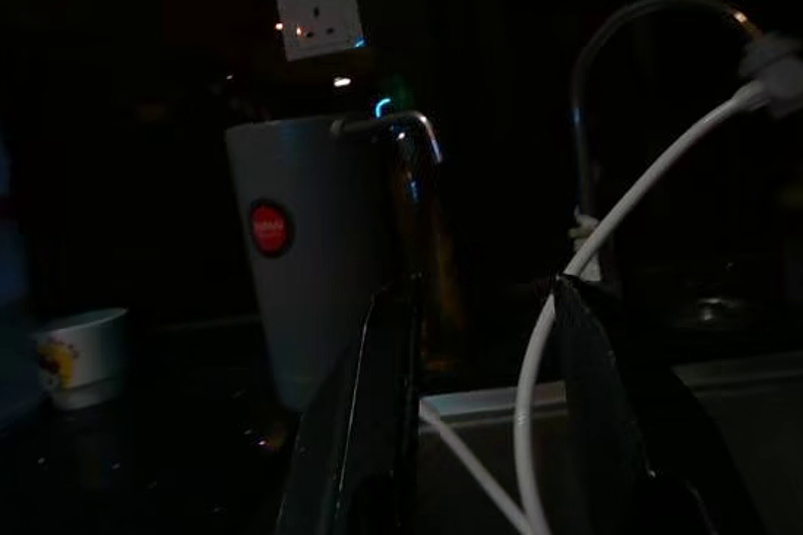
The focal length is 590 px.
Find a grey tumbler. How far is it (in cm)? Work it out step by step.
Pixel: (309, 187)
Edge pixels: (253, 271), (389, 245)
Size in the image = sqrt((389 - 253)^2 + (271 - 245)^2) = 138 px
Physical size ≈ 11.7 cm
Depth = focal length * physical size / size in the image = 590 * 11.7 / 138 = 50.0 cm
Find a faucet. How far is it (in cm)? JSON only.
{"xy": [647, 9], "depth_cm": 49.1}
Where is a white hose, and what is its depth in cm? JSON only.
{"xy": [458, 450], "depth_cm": 49.3}
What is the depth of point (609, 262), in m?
0.538
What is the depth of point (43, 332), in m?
0.585
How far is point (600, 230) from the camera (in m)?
0.447
